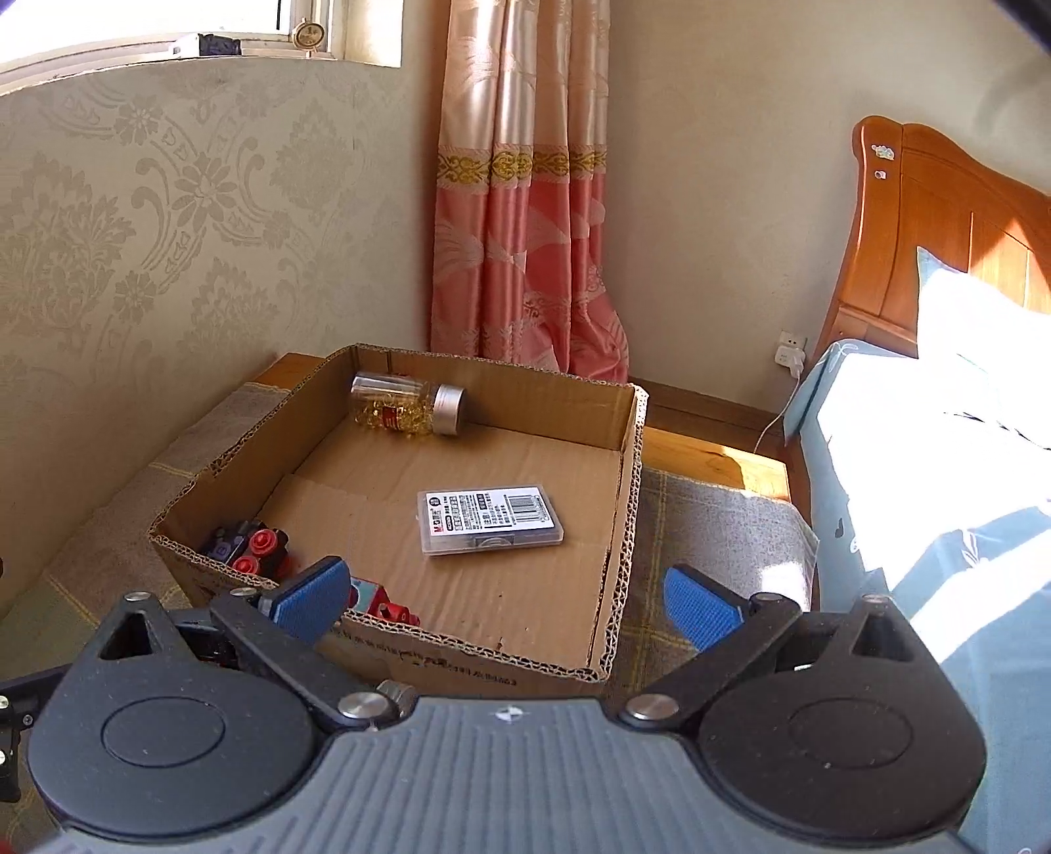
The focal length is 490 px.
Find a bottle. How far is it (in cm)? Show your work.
Position in the image: (388, 401)
Endpoints: (401, 431), (409, 377)
Size in pixels = sqrt((409 - 401)^2 + (431 - 377)^2) = 55 px
Actual size ≈ 4.4 cm
Depth = focal length * actual size / size in pixels = 490 * 4.4 / 55 = 39.2 cm
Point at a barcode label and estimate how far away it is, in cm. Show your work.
Position in the image: (479, 511)
Endpoints: (428, 515), (546, 507)
Size in pixels = sqrt((546 - 428)^2 + (515 - 507)^2) = 118 px
Actual size ≈ 7.7 cm
Depth = focal length * actual size / size in pixels = 490 * 7.7 / 118 = 32.0 cm
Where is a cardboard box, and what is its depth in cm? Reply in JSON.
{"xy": [519, 621], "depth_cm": 26.5}
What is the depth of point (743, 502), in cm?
37.2
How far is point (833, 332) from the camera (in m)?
1.015
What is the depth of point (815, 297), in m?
1.144
